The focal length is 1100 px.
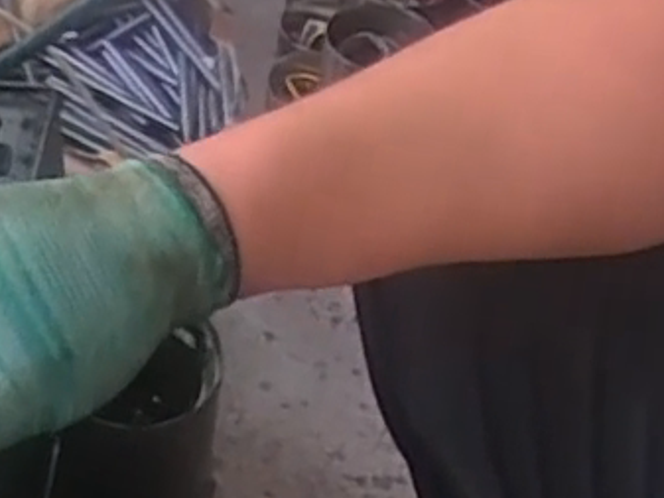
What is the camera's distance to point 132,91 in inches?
41.68

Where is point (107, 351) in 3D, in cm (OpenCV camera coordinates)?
(-6.5, 2.9, 31.4)

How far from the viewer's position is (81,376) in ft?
1.015

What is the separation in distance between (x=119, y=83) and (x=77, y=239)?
783mm

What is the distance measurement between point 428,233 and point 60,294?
5.73 inches

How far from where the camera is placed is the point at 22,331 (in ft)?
0.973

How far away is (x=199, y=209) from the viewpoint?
0.333 meters

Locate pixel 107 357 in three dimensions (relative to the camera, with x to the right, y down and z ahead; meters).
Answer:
(-0.065, 0.031, 0.314)

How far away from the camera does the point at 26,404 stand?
0.986 ft

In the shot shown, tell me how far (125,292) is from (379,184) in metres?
0.103

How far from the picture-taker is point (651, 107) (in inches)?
16.15

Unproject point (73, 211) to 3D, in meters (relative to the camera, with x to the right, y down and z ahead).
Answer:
(-0.076, -0.011, 0.318)

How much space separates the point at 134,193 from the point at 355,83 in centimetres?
9.7

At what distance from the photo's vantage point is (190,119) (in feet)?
3.492

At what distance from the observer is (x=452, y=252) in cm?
40.7

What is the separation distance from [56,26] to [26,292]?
31.6cm

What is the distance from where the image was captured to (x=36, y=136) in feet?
2.628
